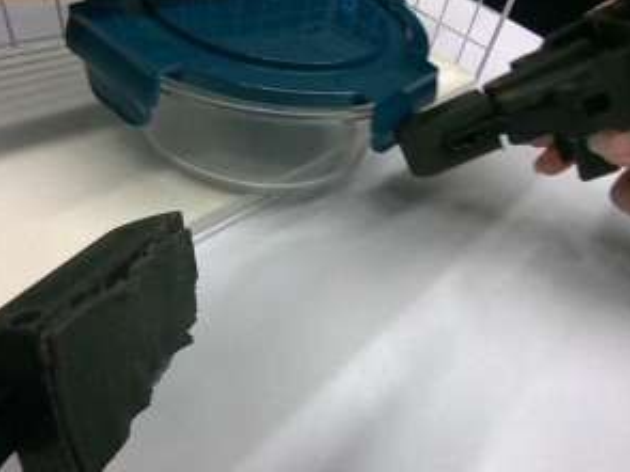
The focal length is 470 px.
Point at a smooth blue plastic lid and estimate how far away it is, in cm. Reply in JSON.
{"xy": [235, 35], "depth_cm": 20.6}
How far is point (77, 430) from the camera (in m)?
0.05
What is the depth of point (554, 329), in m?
0.23
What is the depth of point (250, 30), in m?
0.21
